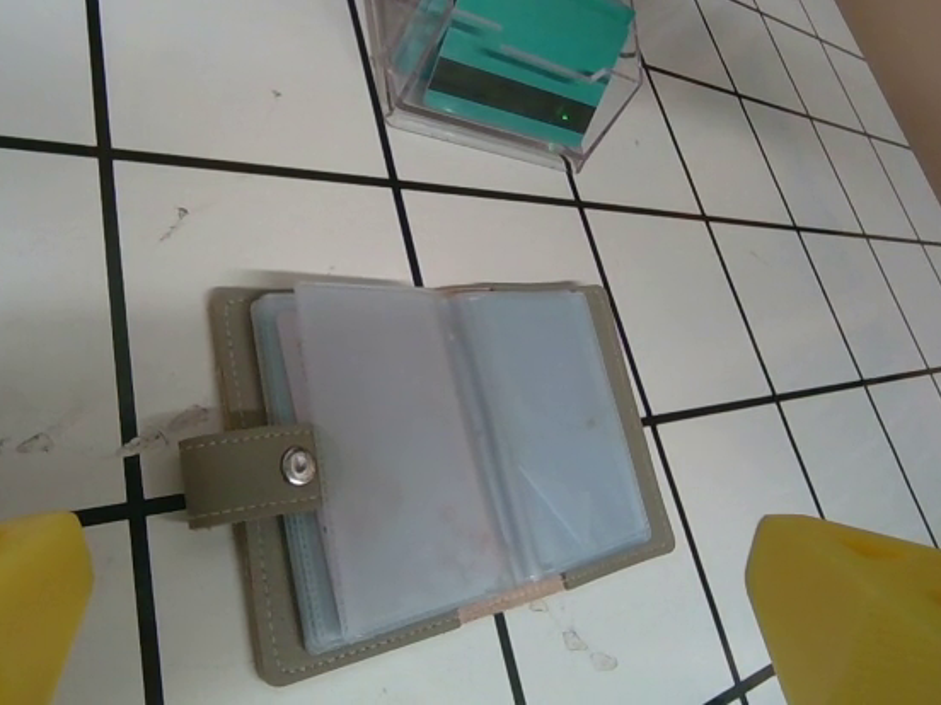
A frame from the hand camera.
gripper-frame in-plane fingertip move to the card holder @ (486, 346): 24 millimeters to the right / 42 millimeters down
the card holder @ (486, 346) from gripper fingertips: 136 millimeters
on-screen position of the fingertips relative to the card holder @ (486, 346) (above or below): below
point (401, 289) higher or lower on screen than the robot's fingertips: higher
